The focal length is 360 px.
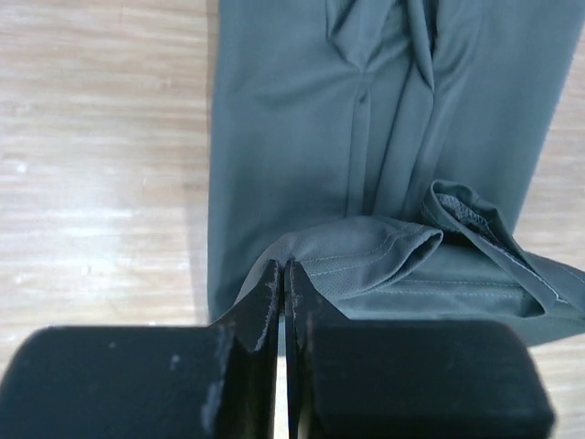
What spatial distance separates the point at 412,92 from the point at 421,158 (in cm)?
4.3

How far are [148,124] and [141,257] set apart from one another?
0.285 feet

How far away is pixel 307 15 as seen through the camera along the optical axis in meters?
0.205

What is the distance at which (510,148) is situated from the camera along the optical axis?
0.839 ft

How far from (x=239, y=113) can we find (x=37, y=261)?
0.160 meters

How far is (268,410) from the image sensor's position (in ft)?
0.213

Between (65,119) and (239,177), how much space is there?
104 mm

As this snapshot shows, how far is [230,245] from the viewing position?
0.799 ft

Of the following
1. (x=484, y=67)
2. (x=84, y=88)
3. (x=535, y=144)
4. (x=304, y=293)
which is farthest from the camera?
(x=535, y=144)

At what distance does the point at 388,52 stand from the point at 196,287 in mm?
199

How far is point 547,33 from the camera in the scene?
0.232m

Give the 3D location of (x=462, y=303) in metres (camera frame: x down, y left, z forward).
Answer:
(0.046, -0.095, 0.201)

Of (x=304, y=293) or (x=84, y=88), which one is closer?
(x=304, y=293)

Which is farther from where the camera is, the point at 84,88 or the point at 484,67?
the point at 484,67

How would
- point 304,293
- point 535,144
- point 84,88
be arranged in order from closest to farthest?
point 304,293, point 84,88, point 535,144

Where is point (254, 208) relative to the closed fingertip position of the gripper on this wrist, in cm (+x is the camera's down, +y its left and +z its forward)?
(-2.7, 2.2, 9.0)

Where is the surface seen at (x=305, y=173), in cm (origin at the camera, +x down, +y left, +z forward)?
(-3.2, -0.8, 23.7)

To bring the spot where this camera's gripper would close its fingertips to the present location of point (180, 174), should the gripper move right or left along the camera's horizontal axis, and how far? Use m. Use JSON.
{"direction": "left", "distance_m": 0.067}

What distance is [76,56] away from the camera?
193mm

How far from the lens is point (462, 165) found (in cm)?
25.3

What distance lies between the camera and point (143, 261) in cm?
23.9

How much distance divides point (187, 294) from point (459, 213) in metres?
0.187

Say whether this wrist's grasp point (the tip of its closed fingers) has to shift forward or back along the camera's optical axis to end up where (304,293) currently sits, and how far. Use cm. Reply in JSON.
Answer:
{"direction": "back", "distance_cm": 4.8}

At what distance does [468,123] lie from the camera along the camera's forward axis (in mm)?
244

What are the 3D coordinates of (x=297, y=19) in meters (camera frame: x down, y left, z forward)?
(-0.116, -0.002, 0.205)

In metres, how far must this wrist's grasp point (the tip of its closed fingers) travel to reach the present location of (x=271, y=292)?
0.048

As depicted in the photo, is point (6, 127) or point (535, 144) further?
point (535, 144)
